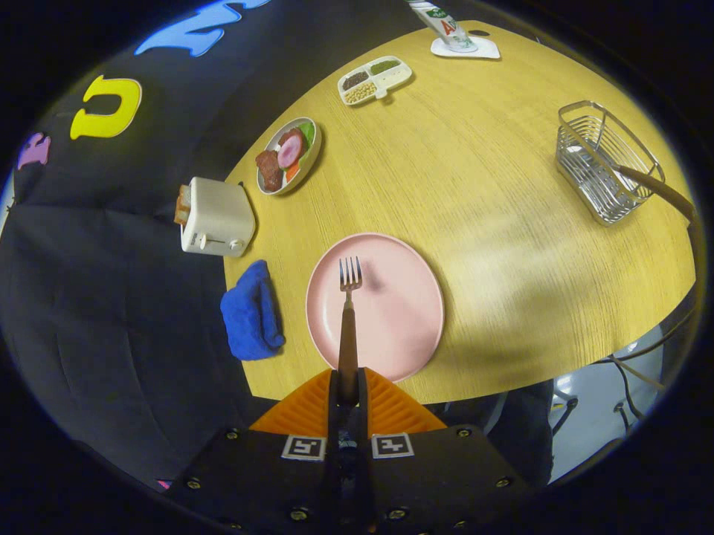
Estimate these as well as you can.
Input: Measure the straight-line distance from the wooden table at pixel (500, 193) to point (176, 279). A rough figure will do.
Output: 981 mm
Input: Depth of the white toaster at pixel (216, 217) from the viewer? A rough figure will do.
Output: 449 mm
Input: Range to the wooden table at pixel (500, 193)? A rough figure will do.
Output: 217 mm
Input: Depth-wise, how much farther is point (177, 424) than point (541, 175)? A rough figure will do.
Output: 237 mm
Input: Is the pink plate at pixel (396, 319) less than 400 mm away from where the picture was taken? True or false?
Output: True
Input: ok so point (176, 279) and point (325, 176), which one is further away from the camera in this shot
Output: Point (176, 279)
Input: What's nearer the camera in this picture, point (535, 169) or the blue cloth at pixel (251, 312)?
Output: Point (535, 169)
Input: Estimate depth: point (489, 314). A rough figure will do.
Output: 211 mm
